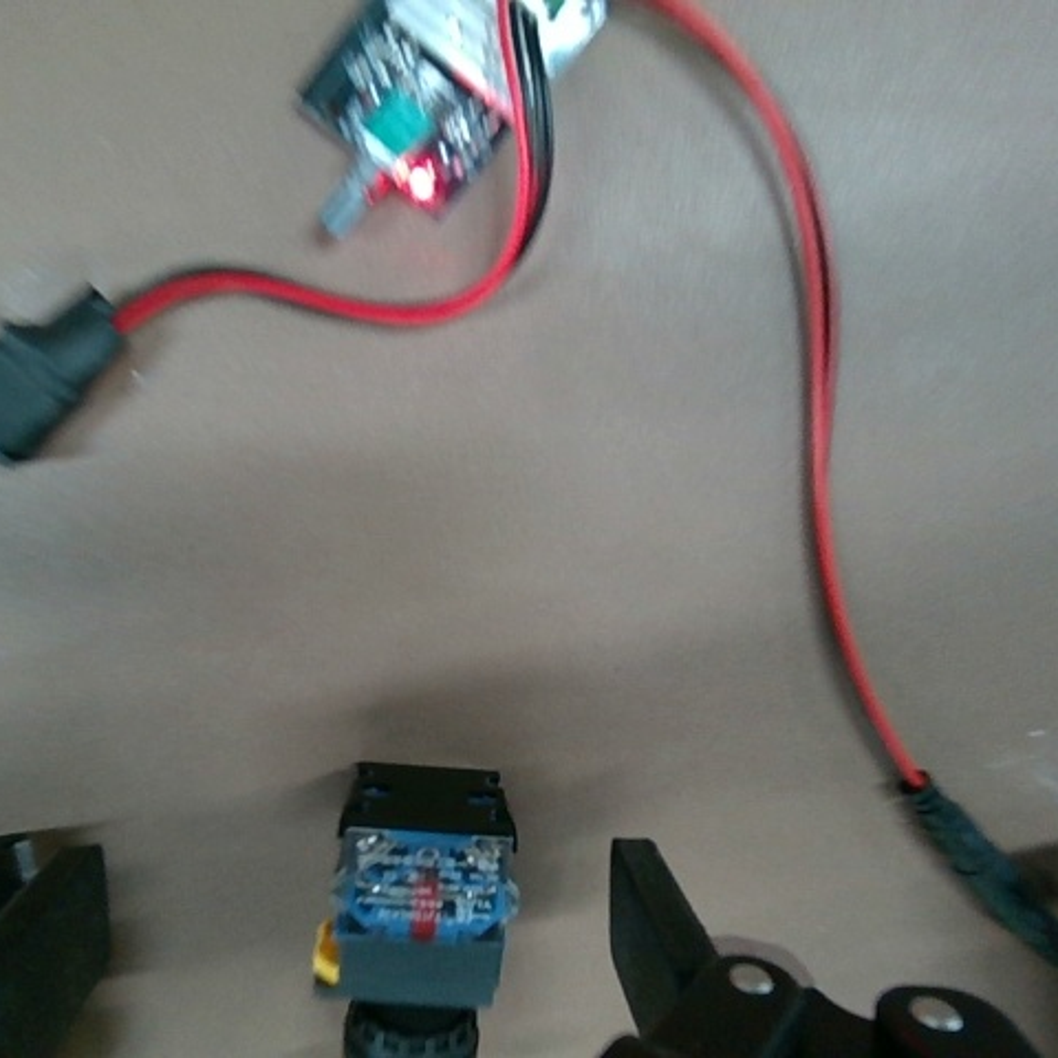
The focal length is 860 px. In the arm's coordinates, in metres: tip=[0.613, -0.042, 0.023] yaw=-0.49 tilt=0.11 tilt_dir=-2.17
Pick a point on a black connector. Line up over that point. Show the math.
Black connector: at (29, 375)
Going straight down, the gripper lands at: (363, 855)
Offset right in the picture ≈ -0.063 m
Offset up in the picture ≈ 0.092 m
Picture right, in the arm's axes = (cos(yaw), sin(yaw)) = (cos(-0.49), sin(-0.49)) = (0.882, -0.471)
Picture up, in the arm's axes = (-sin(yaw), cos(yaw)) = (0.471, 0.882)
Move = offset right × picture right + offset up × picture up = -0.063 × (0.882, -0.471) + 0.092 × (0.471, 0.882) = (-0.012, 0.111) m
Target = tip + move = (0.613, -0.042) + (-0.012, 0.111) = (0.601, 0.069) m
Distance to move = √((-0.012)² + 0.111²) = 0.112 m
Lined up before the move (within 0.02 m)? 0.112 ≥ 0.02, so no
